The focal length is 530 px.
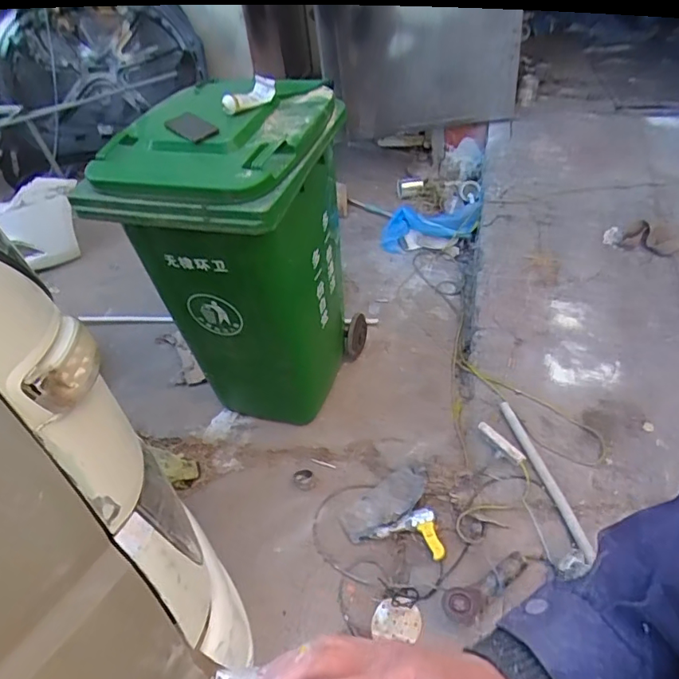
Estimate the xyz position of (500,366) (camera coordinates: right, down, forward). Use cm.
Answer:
(56.5, 9.3, 186.4)

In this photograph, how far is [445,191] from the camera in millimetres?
2798

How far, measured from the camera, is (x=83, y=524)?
0.627 m

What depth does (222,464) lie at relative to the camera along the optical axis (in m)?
1.872

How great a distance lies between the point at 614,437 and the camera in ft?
5.397

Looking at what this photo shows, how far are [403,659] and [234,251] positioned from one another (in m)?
1.236

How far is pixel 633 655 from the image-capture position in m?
0.292

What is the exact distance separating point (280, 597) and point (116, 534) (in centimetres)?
97.8

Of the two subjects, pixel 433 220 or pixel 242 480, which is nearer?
pixel 242 480

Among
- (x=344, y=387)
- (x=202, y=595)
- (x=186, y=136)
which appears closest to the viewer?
(x=202, y=595)

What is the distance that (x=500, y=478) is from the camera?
5.306ft

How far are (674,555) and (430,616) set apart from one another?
3.986 ft

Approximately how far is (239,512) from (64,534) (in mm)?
1139

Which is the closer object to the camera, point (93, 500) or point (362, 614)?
point (93, 500)

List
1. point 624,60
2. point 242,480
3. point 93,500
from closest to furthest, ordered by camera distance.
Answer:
point 93,500, point 242,480, point 624,60

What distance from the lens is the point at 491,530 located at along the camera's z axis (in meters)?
1.541

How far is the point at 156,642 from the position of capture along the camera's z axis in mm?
762

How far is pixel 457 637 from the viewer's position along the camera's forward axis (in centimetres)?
133.1

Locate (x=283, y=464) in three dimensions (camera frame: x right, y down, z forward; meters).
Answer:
(-0.193, 0.429, 1.834)

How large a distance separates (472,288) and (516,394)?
24.50 inches

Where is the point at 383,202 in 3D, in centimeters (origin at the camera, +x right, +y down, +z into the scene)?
(23.4, -72.2, 281.2)

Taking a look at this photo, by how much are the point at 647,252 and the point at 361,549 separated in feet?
4.915

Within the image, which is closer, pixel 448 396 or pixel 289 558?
pixel 289 558
